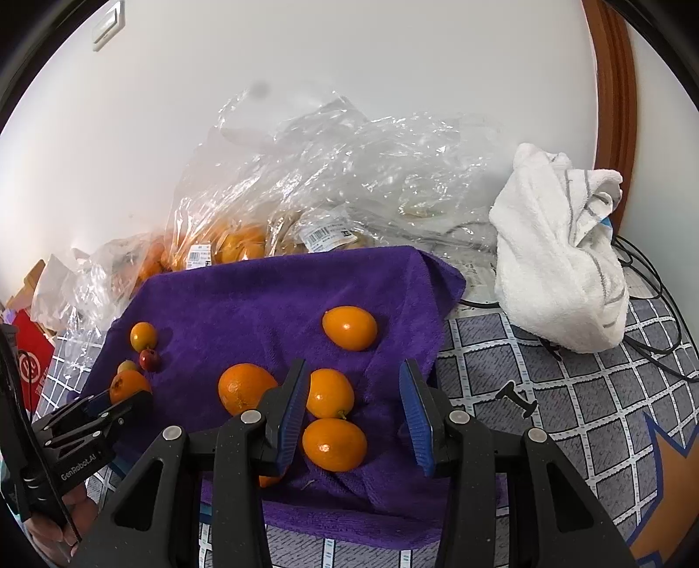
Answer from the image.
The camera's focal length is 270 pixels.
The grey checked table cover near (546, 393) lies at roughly 14.0 centimetres from the camera.
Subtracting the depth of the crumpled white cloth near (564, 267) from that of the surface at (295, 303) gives 10.3 centimetres.
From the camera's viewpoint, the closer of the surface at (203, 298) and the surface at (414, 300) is the surface at (414, 300).
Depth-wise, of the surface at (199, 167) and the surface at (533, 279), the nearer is the surface at (533, 279).
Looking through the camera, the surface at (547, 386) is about 14.4 centimetres away.
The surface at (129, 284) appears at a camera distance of 28.7 centimetres.
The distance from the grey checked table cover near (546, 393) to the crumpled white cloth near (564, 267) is 8.6 centimetres.
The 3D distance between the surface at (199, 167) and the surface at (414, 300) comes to 33.2 centimetres.
